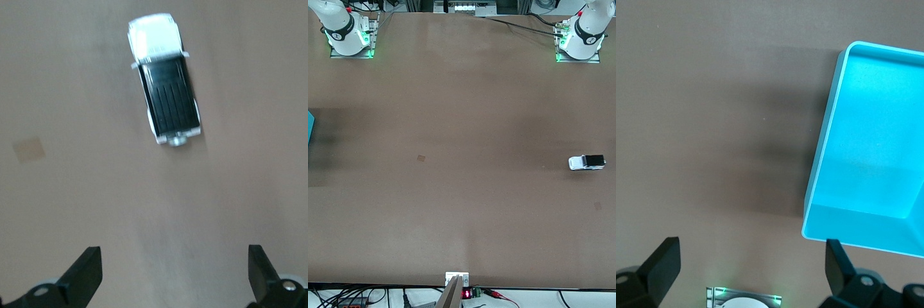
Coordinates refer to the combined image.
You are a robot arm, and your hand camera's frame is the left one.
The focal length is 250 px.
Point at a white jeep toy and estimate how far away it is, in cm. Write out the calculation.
Pixel: (164, 108)
Edge pixels: (146, 16), (186, 141)
Apparent span = sqrt((186 - 146)^2 + (141 - 16)^2) = 131 px
Actual span ≈ 13.2 cm
Distance = focal length * actual span / apparent span = 250 * 13.2 / 131 = 25.2 cm
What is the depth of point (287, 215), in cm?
31.2
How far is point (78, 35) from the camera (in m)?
0.264
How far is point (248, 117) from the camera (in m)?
0.293
